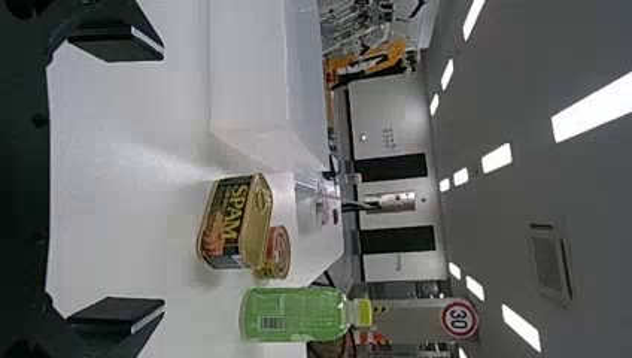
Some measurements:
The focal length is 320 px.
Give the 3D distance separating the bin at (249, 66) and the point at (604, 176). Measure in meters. 3.216 meters
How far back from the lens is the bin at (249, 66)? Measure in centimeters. 44.0 centimeters
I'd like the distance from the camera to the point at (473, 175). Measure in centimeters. 626.4 centimeters
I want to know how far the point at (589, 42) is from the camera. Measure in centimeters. 266.7 centimeters
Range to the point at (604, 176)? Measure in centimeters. 259.2 centimeters
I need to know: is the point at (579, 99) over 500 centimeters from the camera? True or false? False
